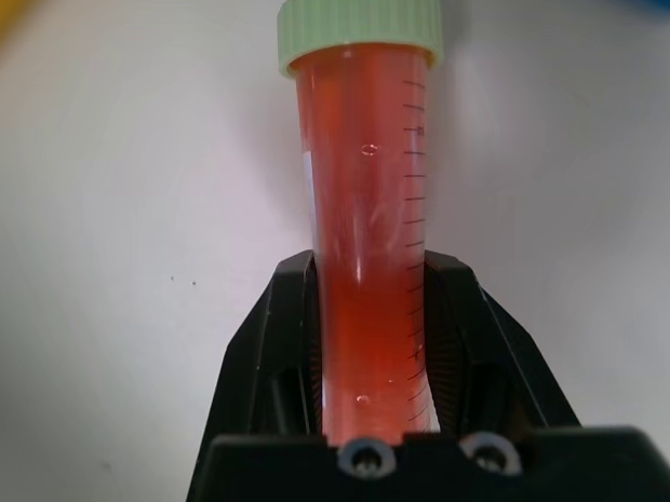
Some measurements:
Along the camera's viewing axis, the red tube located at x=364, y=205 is 8.3 cm out.
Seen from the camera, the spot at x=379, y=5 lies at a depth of 7.3 cm.
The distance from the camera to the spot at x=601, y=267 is 12.3 cm.
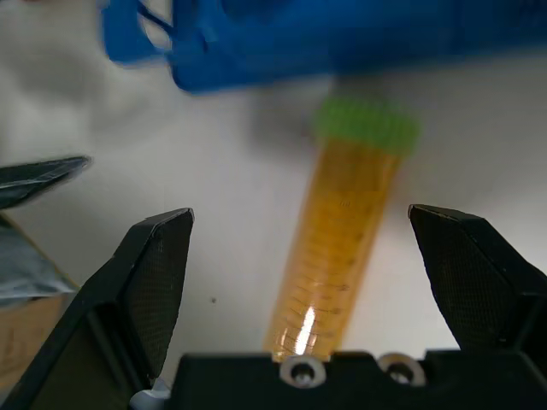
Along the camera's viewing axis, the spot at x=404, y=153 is 11.6 cm out.
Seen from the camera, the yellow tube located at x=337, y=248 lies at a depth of 11.7 cm.
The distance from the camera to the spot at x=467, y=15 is 9.9 cm.
